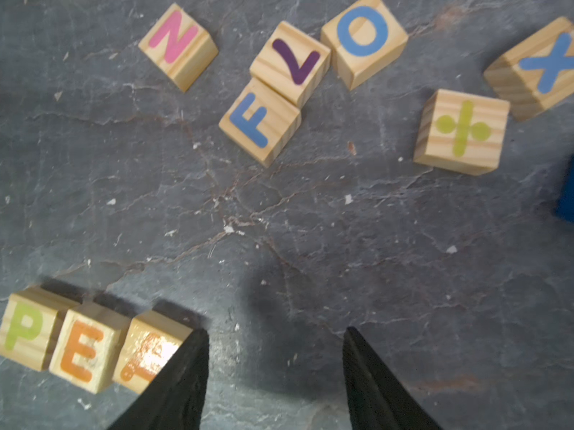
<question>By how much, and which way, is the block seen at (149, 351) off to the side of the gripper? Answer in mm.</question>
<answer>61 left</answer>
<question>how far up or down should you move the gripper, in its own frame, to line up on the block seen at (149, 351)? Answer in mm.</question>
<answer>21 down</answer>
